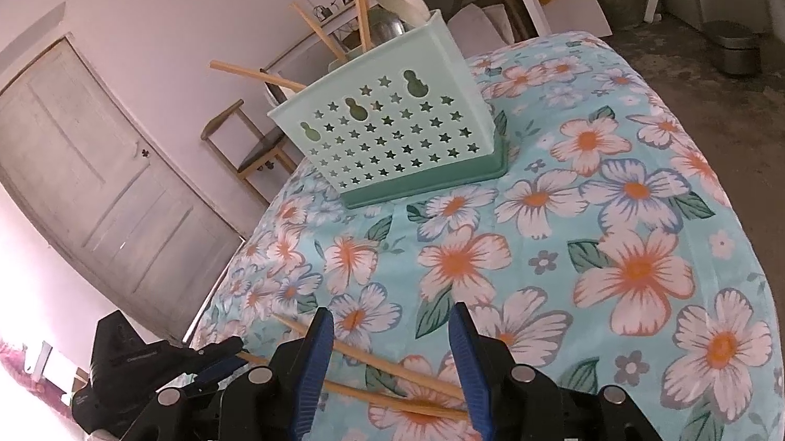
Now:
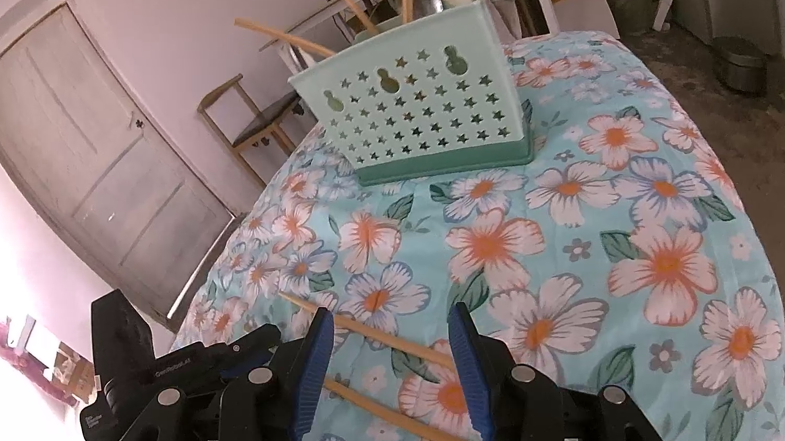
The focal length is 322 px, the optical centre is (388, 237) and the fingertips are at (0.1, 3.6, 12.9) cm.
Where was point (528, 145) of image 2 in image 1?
[501, 157]
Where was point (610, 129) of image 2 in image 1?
[583, 134]
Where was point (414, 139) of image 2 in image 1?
[389, 161]
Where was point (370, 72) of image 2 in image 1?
[339, 102]
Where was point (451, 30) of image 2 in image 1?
[407, 54]
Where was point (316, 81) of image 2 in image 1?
[292, 114]
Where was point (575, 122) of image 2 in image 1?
[547, 130]
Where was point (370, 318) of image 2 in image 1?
[348, 336]
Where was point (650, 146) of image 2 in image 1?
[624, 147]
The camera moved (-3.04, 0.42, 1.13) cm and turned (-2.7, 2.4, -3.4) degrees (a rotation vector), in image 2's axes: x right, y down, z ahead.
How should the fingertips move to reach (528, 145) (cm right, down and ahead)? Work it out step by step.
Same point in image 1: (501, 157)
Lens distortion: too large to triangulate
Depth ≈ 25.0 cm
Right of the camera ≈ 12.1 cm
Down from the camera ≈ -7.9 cm
Offset = (right, down, depth) − fingertips = (12.1, -7.9, 25.0) − (0.1, 3.6, 12.9) = (12.0, -11.5, 12.1) cm
Between the fingers? no
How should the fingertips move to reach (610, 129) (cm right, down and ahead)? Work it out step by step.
Same point in image 1: (583, 134)
Lens distortion: too large to triangulate
Depth ≈ 21.0 cm
Right of the camera ≈ 18.6 cm
Down from the camera ≈ -9.0 cm
Offset = (right, down, depth) − fingertips = (18.6, -9.0, 21.0) − (0.1, 3.6, 12.9) = (18.5, -12.6, 8.1) cm
Between the fingers? no
